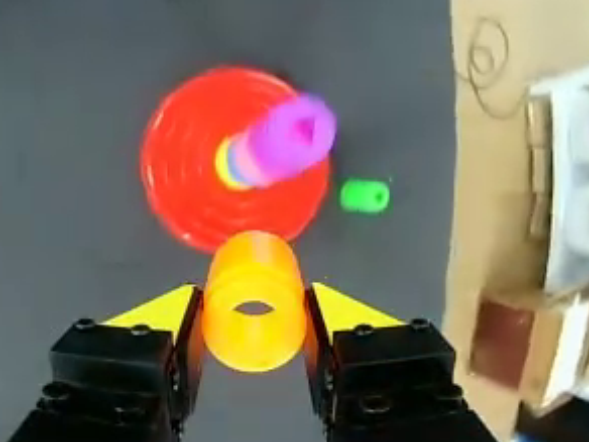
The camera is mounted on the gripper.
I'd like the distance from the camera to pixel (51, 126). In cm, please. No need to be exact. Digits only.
33
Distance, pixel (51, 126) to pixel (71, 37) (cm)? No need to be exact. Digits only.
9
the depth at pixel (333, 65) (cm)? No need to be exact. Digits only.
41
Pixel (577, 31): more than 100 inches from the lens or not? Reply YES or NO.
NO
